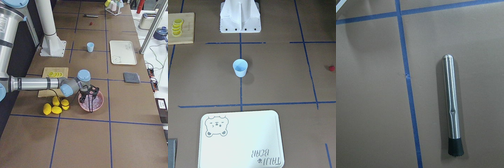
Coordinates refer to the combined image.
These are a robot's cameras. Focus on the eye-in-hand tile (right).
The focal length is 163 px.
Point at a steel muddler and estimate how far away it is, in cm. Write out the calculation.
Pixel: (452, 105)
Edges: (450, 54), (456, 156)
Span in the image = √((456 - 450)² + (156 - 54)²) = 102 px
True span ≈ 20.7 cm
Depth = focal length × true span / span in the image = 163 × 20.7 / 102 = 33.1 cm
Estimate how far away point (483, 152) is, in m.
0.36
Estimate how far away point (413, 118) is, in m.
0.35
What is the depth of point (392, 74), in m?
0.35
